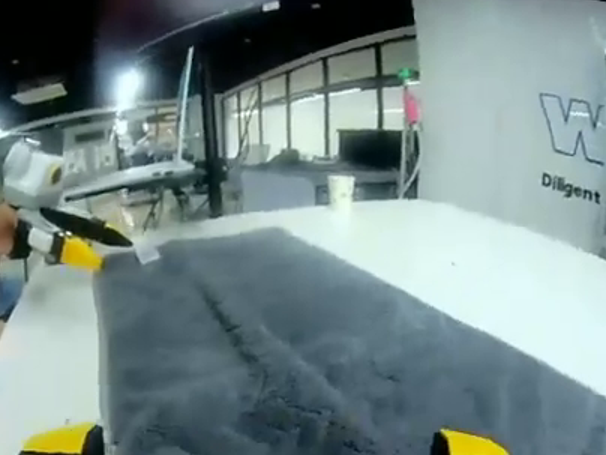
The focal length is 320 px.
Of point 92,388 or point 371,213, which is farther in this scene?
point 371,213

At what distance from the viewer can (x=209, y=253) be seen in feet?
1.496

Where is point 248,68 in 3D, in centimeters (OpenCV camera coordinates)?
(-89.7, -303.1, 539.1)

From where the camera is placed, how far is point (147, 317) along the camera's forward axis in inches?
10.64

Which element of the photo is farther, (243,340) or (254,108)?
(254,108)

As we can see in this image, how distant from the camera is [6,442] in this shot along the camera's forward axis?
10.1cm

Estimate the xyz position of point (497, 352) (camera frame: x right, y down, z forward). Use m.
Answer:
(0.178, 0.098, 0.229)

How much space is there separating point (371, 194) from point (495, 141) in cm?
123.4

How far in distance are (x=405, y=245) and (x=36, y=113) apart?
21.467 feet

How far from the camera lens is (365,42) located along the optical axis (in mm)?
3615

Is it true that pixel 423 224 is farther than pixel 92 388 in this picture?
Yes

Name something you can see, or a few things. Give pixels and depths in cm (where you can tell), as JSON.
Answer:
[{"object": "label", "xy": [147, 256]}, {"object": "towel", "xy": [315, 380], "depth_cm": 19.9}]

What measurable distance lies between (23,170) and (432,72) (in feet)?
9.824

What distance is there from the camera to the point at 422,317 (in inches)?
11.40

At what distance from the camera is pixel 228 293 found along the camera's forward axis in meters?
0.329

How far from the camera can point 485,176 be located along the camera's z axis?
2.367 m

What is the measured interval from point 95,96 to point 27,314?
6141 millimetres

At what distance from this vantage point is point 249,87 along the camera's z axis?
5.931 m
